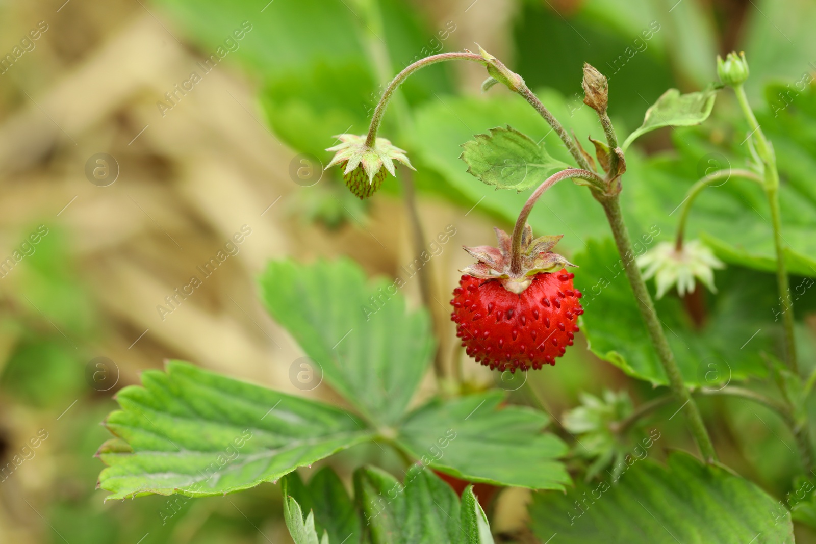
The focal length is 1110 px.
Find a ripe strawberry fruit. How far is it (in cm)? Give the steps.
Position in the image: (516, 307)
Edge pixels: (493, 368), (543, 237)
Size in pixels = √((543 − 493)² + (368 − 237)²) = 140 px
True size ≈ 1.4 cm
Distance = focal length × true size ÷ size in pixels = 1110 × 1.4 ÷ 140 = 11.1 cm
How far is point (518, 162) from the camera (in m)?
0.110
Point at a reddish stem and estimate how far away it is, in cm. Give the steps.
Position in the image: (530, 209)
Edge pixels: (510, 275), (573, 168)
Size in pixels = √((573 − 510)² + (275 − 168)²) = 124 px
True size ≈ 1.2 cm
Distance = focal length × true size ÷ size in pixels = 1110 × 1.2 ÷ 124 = 10.7 cm
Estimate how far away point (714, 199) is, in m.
0.148
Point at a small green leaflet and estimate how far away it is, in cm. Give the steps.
Position in the image: (214, 435)
Edge pixels: (102, 444), (364, 425)
Size in pixels = √((364 − 102)² + (444 − 425)²) = 263 px
True size ≈ 3.1 cm
Distance = focal length × true size ÷ size in pixels = 1110 × 3.1 ÷ 263 = 13.1 cm
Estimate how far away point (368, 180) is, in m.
0.111
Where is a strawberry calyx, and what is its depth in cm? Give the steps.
Position in the image: (529, 260)
Edge pixels: (461, 270), (575, 265)
Size in pixels = √((575 − 461)² + (270 − 265)²) = 114 px
True size ≈ 1.2 cm
Distance = focal length × true size ÷ size in pixels = 1110 × 1.2 ÷ 114 = 11.7 cm
